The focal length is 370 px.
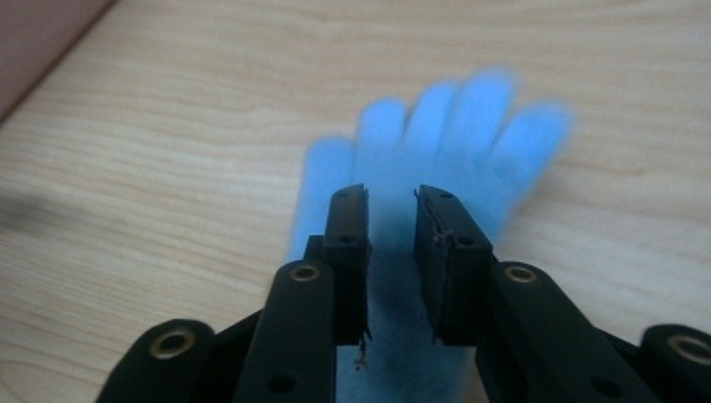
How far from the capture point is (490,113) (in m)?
0.126

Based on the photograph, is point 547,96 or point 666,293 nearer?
point 666,293

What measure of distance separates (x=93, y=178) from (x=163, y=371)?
15.3 centimetres

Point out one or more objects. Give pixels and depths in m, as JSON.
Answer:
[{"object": "glove", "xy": [470, 126], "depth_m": 0.125}]

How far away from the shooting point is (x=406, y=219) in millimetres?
113

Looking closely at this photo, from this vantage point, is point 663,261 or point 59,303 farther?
point 59,303

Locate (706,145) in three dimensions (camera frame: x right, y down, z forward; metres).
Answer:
(0.123, -0.020, 0.127)

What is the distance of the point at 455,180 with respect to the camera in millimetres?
118

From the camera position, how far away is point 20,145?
18.6cm

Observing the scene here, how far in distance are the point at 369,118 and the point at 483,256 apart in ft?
0.304

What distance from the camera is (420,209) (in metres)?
0.098

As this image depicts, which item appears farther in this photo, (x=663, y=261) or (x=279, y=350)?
(x=663, y=261)

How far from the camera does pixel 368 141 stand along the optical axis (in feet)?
0.456

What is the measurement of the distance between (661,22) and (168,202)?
0.731 feet

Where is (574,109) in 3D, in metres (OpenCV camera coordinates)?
(0.086, -0.036, 0.142)

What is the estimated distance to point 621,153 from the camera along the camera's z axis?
0.131 meters

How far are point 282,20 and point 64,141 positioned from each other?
12.7cm

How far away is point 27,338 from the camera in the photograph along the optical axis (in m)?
0.137
